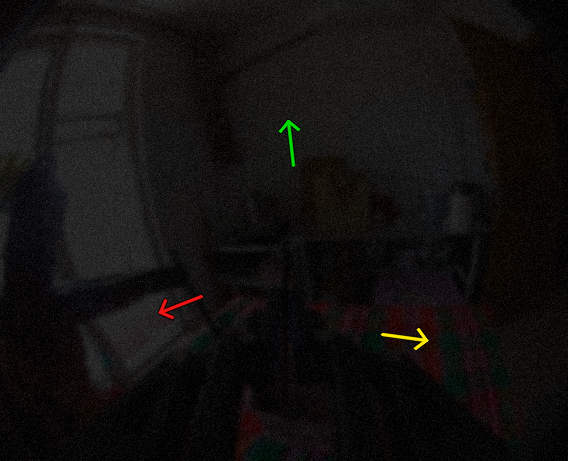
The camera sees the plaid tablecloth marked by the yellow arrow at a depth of 37 centimeters.
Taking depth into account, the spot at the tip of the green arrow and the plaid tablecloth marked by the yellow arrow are 157 centimeters apart.
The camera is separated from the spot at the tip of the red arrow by 182 centimeters.
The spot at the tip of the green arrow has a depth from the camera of 146 centimeters.
